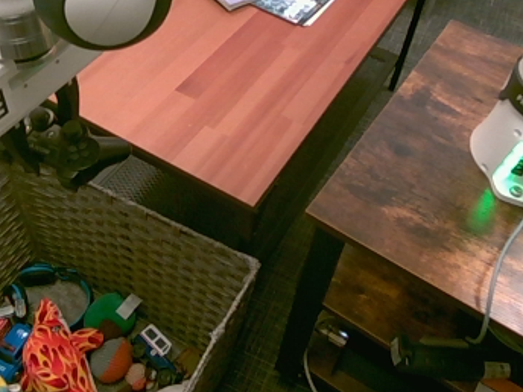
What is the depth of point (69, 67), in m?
0.633
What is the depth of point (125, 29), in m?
0.449
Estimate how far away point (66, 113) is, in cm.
67.3
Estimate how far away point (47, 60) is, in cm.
60.3
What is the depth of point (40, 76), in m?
0.599
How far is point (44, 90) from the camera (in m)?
0.613
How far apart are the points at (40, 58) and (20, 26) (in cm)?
5.2
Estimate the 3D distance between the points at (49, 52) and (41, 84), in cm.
4.3
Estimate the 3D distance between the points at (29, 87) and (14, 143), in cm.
7.5
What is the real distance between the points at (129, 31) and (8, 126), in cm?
22.2
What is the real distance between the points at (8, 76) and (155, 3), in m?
0.200
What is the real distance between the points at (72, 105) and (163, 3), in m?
0.270
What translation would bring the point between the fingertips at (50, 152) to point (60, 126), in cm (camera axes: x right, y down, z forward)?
0.9, -3.0, 0.5
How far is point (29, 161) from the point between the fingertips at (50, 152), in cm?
4.6
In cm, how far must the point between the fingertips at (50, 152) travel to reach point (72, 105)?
6.5
